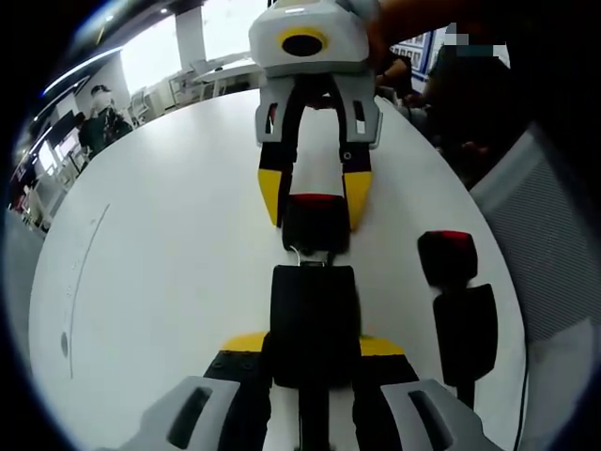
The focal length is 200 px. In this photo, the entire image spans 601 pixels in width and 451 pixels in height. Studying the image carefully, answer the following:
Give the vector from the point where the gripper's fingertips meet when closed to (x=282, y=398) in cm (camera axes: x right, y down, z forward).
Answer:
(-2.2, 4.6, -1.5)

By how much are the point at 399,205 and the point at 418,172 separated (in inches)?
3.11

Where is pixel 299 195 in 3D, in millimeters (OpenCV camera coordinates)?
(-9, -36, 156)

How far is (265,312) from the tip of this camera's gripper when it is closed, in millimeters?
41

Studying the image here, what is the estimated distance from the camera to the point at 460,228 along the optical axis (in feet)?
0.572

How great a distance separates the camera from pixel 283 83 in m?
0.121

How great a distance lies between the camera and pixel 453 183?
8.49 inches

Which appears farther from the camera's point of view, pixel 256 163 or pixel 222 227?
pixel 256 163

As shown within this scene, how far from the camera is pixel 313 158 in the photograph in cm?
22.8

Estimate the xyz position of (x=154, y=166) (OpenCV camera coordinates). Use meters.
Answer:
(-0.267, -0.127, 0.245)

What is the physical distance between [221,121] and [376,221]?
351 mm

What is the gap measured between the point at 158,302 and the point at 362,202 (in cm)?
19.4

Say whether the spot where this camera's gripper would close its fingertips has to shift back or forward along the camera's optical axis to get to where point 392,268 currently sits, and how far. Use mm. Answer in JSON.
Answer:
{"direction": "forward", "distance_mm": 36}

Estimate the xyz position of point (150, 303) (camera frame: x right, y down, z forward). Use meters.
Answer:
(-0.145, 0.056, 0.131)

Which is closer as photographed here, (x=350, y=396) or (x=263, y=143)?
(x=350, y=396)

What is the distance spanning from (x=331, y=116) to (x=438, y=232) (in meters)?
0.282

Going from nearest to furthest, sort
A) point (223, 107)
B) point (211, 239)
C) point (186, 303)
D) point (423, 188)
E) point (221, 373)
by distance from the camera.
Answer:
point (221, 373), point (186, 303), point (211, 239), point (423, 188), point (223, 107)

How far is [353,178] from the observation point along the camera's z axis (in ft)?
0.454

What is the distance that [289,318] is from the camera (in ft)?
0.344

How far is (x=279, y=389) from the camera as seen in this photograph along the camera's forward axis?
0.341ft

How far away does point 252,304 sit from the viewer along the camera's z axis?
13.6cm

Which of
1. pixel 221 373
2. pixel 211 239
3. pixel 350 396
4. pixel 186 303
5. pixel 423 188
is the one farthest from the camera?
pixel 423 188

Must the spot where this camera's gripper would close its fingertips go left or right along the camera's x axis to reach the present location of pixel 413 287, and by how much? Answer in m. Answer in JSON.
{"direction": "right", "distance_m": 0.080}

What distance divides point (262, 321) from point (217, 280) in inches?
2.00

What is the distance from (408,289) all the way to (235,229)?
0.157m

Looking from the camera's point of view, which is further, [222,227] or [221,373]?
[222,227]

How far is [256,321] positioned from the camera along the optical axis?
0.129m
